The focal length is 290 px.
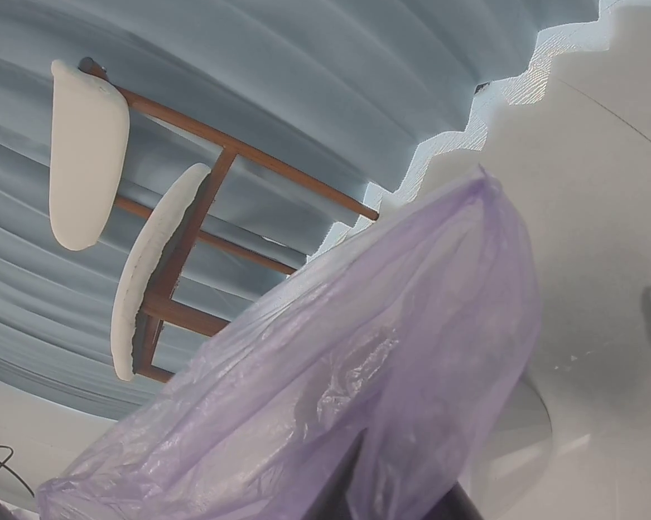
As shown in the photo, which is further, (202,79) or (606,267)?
(202,79)

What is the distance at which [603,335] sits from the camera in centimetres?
22.3

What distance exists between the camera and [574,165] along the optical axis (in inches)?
12.76

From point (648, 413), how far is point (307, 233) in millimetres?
867

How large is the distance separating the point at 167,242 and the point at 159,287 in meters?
0.060

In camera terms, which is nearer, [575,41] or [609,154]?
[609,154]

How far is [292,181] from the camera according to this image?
66.3cm

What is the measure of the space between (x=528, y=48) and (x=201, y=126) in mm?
670

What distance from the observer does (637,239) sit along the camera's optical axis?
0.217m

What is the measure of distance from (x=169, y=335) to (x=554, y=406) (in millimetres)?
1309

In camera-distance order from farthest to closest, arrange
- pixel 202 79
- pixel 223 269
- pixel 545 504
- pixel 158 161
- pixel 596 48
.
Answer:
1. pixel 223 269
2. pixel 158 161
3. pixel 202 79
4. pixel 596 48
5. pixel 545 504

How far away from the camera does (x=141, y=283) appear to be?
322 mm

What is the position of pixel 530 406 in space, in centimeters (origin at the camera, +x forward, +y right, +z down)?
(26.3, 24.0, 17.8)

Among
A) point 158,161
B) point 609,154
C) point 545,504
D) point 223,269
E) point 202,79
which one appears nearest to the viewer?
point 545,504

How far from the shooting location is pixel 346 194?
2.530 feet

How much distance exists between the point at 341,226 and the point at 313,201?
0.184 m

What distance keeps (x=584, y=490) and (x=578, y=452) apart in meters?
0.045

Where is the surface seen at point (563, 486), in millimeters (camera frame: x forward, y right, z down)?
(192, 251, 255)

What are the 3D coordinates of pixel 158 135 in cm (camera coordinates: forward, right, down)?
(67.8, -43.0, -31.1)

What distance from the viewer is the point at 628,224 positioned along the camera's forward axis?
0.760ft

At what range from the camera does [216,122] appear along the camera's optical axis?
61.2cm

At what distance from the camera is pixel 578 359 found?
24.0 centimetres

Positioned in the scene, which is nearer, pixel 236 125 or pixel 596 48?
pixel 596 48
